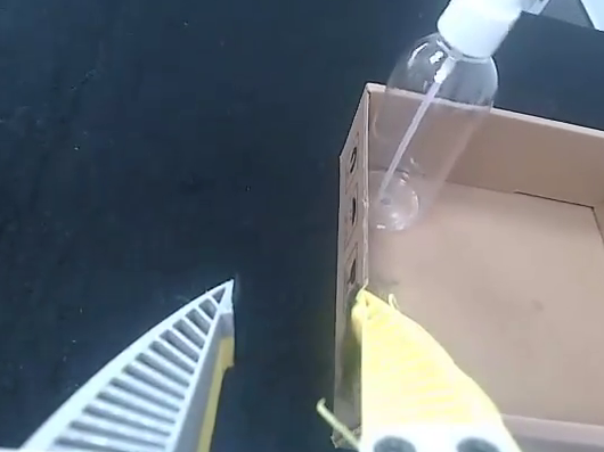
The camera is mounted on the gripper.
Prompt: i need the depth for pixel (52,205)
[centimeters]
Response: 23.8 centimeters

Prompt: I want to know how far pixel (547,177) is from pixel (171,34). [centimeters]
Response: 24.0 centimeters

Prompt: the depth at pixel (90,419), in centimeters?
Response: 8.3 centimeters

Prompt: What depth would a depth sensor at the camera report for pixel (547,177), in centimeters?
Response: 29.2 centimeters

